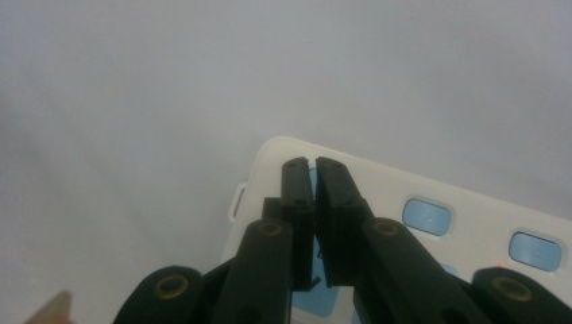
Check whether the distance from the camera to the power strip located at <472, 209> exceeds 2 inches. (yes/no)
Yes
I want to know how far the power strip located at <472, 209> is from the surface at <387, 172>.
Around 1.4 inches
Which has the lower depth value, the surface at <115, 146> or the surface at <387, 172>?
The surface at <387, 172>
Find the depth of the surface at <217, 110>.
Around 6.4 inches
Estimate how far the surface at <374, 77> lies from the surface at <15, 168> in the physical scene.
Around 8.2 inches
Let me know the depth of the surface at <15, 168>.
Around 6.6 inches
Find the depth of the surface at <54, 173>.
Around 6.5 inches
